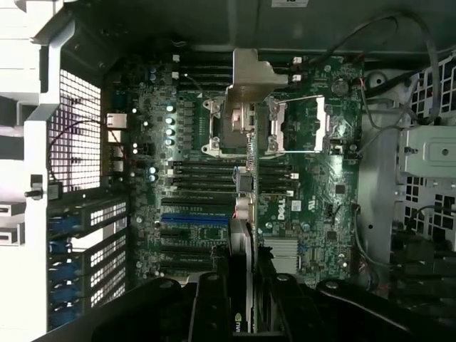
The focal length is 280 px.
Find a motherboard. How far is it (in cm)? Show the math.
Position in the image: (189, 157)
Edge pixels: (130, 168), (358, 170)
Span in the image = sqrt((358 - 130)**2 + (170 - 168)**2) = 228 px
Real span ~ 28.3 cm
Distance = focal length * real span / span in the image = 280 * 28.3 / 228 = 34.8 cm
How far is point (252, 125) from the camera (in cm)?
14.1
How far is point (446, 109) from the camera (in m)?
0.283
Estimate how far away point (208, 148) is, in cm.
34.9
